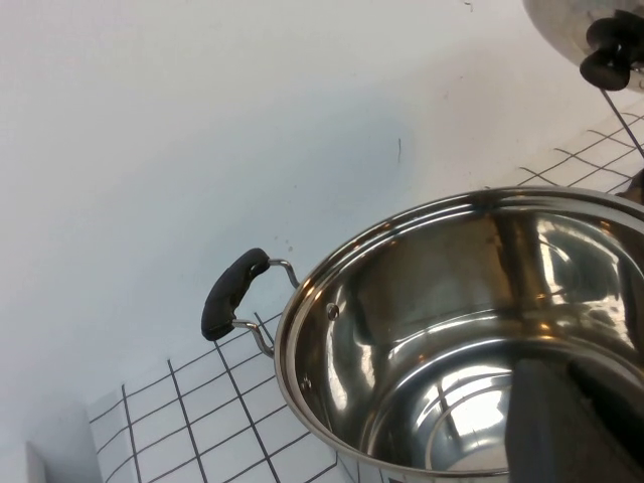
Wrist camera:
Q: How far from the camera would you say the point at 322,387 is? Give it in cm.
A: Around 40.1 centimeters.
Q: How much farther away does the point at 165,249 sit than the point at 537,314? Give it in cm.
A: My estimate is 12.6 centimeters.
Q: Let me check the distance from the point at 537,314 to the point at 197,37. Give it in cm.
A: They're about 35.1 centimeters apart.
Q: The point at 377,238 to the point at 322,387, how far? Give it in cm.
A: Approximately 11.5 centimeters.
Q: How much distance separates the camera from the point at 377,238? Give it in cm.
A: Approximately 44.3 centimeters.
Q: How far away does the point at 627,270 sit from the point where this was shot? Give it in cm.
A: The depth is 37.6 centimeters.
Q: Who's closer to the camera, the point at 197,37 or the point at 95,465?
A: The point at 197,37 is the nearer one.
